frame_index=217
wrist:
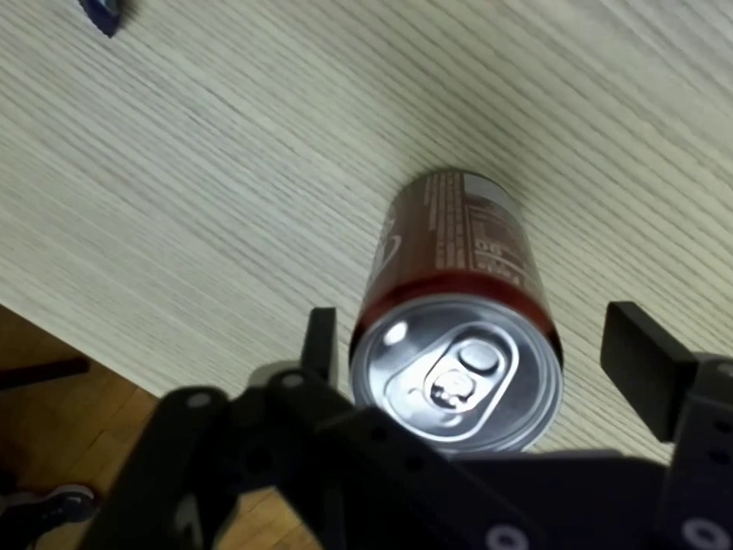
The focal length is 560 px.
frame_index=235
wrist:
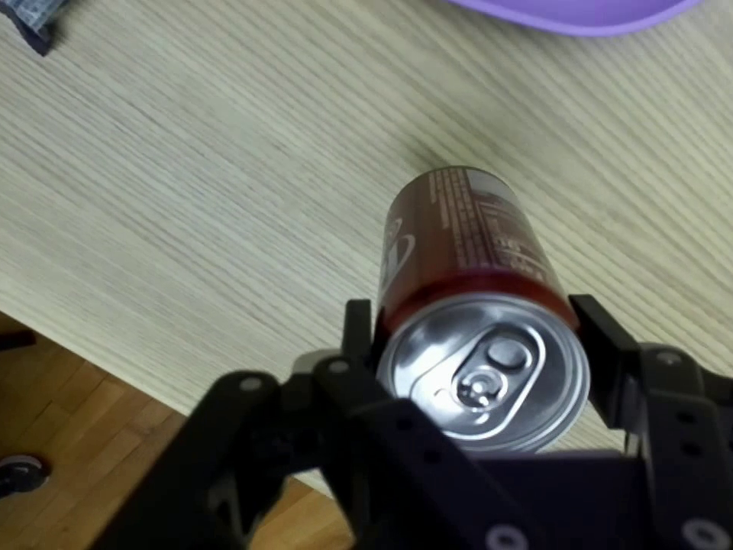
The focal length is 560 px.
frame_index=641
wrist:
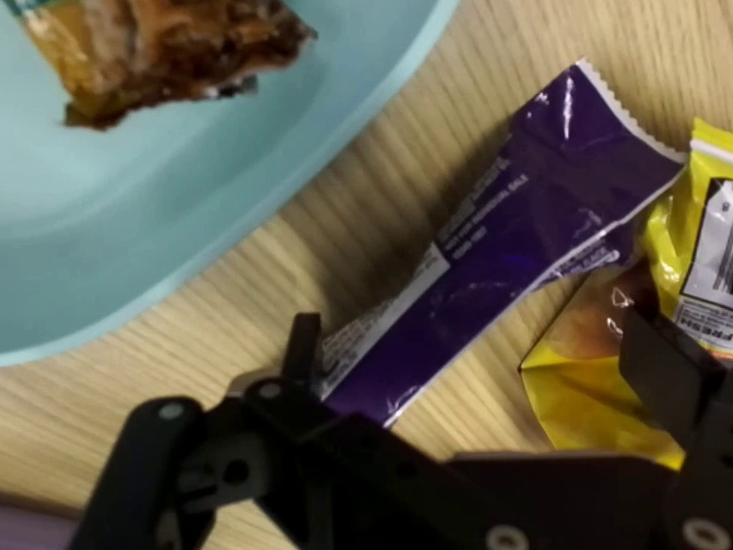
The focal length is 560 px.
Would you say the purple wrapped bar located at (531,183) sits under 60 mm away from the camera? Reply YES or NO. NO
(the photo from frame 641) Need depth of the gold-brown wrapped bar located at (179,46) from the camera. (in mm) approximately 96 mm
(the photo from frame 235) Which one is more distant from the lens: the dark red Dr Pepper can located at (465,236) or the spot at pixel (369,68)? the spot at pixel (369,68)
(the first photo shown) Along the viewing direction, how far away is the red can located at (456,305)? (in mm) approximately 133 mm
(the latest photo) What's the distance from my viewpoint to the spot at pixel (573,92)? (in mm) approximately 141 mm
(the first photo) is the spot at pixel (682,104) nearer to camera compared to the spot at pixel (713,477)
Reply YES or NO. NO
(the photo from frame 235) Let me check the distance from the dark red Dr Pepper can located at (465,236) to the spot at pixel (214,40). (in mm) approximately 160 mm
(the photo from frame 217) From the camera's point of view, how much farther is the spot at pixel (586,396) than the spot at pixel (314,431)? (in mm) approximately 166 mm
